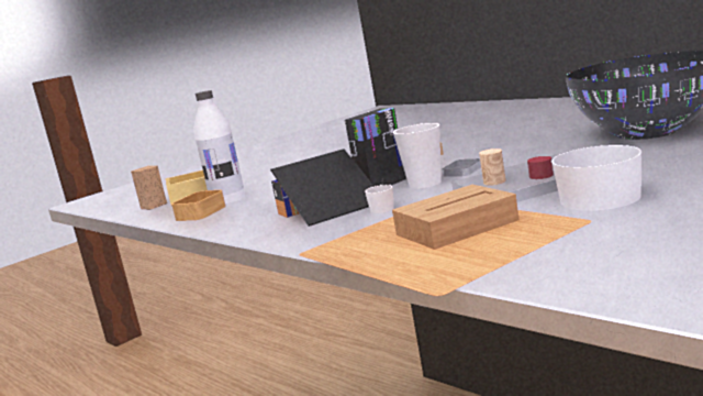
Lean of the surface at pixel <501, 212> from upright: 0 deg
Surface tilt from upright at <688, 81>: 10 deg
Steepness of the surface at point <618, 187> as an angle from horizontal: 85 deg
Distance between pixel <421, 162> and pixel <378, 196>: 0.124 metres
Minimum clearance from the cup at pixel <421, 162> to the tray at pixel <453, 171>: 0.015 metres
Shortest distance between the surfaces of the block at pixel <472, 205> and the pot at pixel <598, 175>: 0.063 metres
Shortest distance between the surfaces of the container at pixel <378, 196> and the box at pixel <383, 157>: 0.089 metres
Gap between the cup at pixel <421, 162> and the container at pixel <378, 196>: 0.082 metres
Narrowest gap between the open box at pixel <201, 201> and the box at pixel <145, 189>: 0.116 metres
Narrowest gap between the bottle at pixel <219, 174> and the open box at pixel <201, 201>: 0.010 metres
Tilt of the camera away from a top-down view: 76 deg
